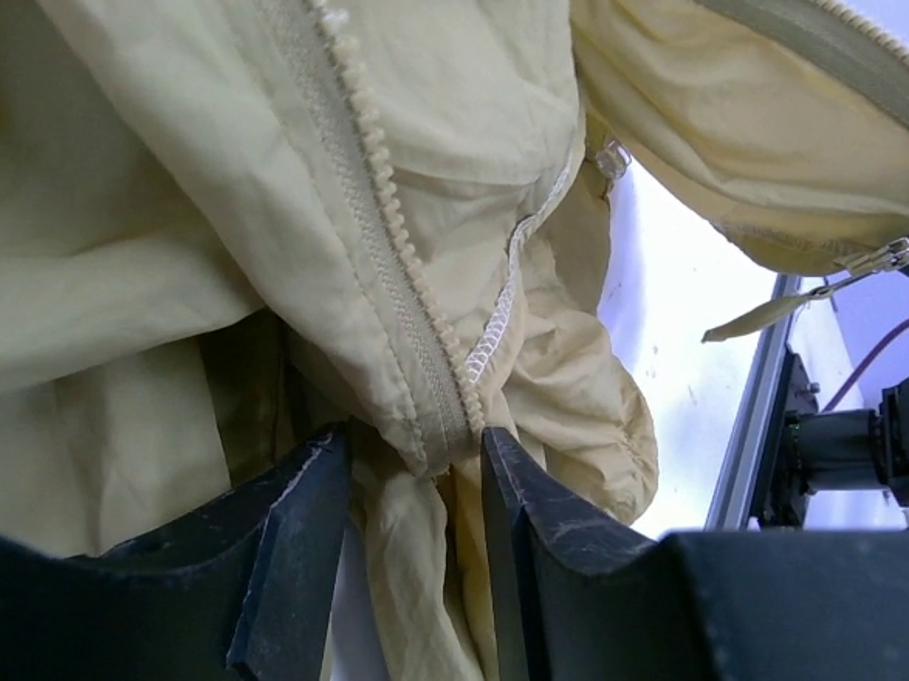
<question>How far does the TCP still need to travel forward to reach the level of the metal puller seen at (903,253)?
Options: 5.1 centimetres | 8.1 centimetres</question>
<answer>8.1 centimetres</answer>
<question>If I wanted my jaws lined up with the metal puller seen at (903,253), how far would I slide sideways?
Options: 16.4 centimetres right | 16.4 centimetres left</question>
<answer>16.4 centimetres right</answer>
